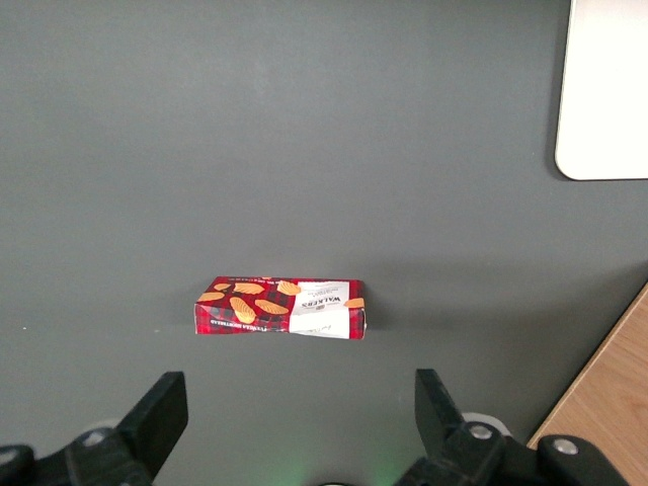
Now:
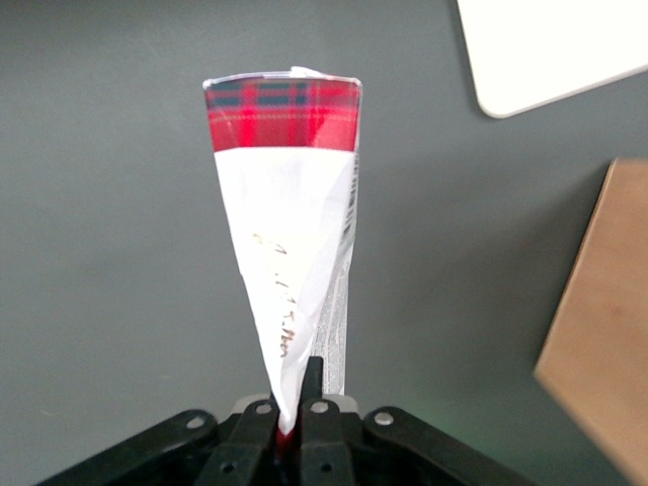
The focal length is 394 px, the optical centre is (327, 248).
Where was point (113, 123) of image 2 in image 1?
[200, 65]
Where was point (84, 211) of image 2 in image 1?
[140, 140]
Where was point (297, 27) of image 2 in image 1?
[406, 33]
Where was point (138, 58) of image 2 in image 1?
[246, 12]
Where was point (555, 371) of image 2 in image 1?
hidden
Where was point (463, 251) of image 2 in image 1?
[492, 300]
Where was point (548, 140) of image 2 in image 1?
[609, 217]
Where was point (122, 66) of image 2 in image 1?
[228, 15]
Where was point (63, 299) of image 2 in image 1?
[85, 219]
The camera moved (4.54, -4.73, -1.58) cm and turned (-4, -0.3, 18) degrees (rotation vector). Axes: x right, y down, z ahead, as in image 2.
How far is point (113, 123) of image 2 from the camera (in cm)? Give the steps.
Same point in image 1: (200, 65)
Lens distortion: small
Corrected for the turn = (200, 65) rotated by (4, 0.3, -18) degrees = (142, 81)
Disparity in y = 81 - 123 = -42 px
Pixels from centre = 81 - 248 = -167 px
Depth = (focal length * move down - pixels from centre * move ahead) / disparity = (394 * (-4.73) - (-167) * (-1.58)) / (-42) = (-1863.62 - 263.86) / (-42) = -2127.48 / (-42) = 50.7 cm
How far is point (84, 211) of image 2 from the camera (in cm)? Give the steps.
Same point in image 1: (140, 140)
Lens distortion: small
Corrected for the turn = (140, 140) rotated by (4, 0.3, -18) degrees = (111, 175)
Disparity in y = 175 - 211 = -36 px
Pixels from centre = 175 - 248 = -73 px
Depth = (focal length * move down - pixels from centre * move ahead) / disparity = (394 * (-4.73) - (-73) * (-1.58)) / (-36) = (-1863.62 - 115.34) / (-36) = -1978.96 / (-36) = 55.0 cm
